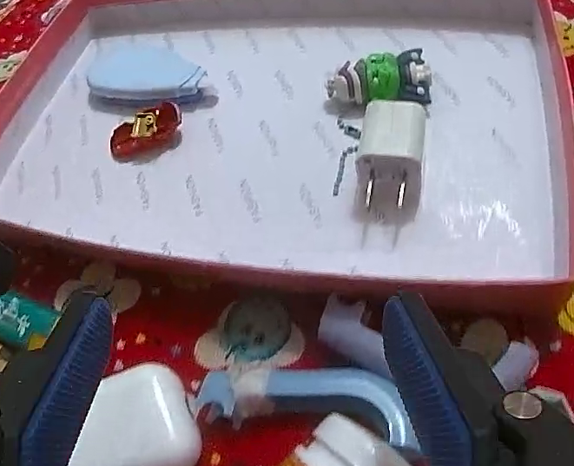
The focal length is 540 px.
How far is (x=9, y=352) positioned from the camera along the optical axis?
0.20 meters

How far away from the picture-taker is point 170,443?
163 millimetres

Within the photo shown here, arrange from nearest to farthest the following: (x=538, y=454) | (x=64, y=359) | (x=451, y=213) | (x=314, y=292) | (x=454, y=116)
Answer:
(x=538, y=454)
(x=64, y=359)
(x=314, y=292)
(x=451, y=213)
(x=454, y=116)

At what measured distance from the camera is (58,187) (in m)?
0.25

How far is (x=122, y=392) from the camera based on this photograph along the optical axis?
0.17 metres

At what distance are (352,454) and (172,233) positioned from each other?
128 mm

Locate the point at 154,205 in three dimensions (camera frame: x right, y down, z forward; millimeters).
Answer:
(-60, -12, 236)

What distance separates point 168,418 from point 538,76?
0.22 m

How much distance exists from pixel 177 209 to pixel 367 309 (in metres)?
0.10

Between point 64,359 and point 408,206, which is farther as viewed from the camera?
point 408,206

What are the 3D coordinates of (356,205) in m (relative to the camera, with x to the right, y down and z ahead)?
(0.028, -0.011, 0.215)

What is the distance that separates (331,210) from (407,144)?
42 millimetres

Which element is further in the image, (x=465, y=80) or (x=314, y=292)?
(x=465, y=80)

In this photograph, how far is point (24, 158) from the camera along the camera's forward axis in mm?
272

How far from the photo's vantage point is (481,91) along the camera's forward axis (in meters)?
0.23

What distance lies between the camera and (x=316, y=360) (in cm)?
18.7

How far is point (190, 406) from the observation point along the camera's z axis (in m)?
0.19

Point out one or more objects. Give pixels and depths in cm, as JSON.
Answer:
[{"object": "white earbud case", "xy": [131, 434], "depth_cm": 16.5}, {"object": "white plug charger", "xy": [390, 159], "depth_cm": 19.4}, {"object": "blue-and-white razor", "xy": [319, 382], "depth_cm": 16.7}]
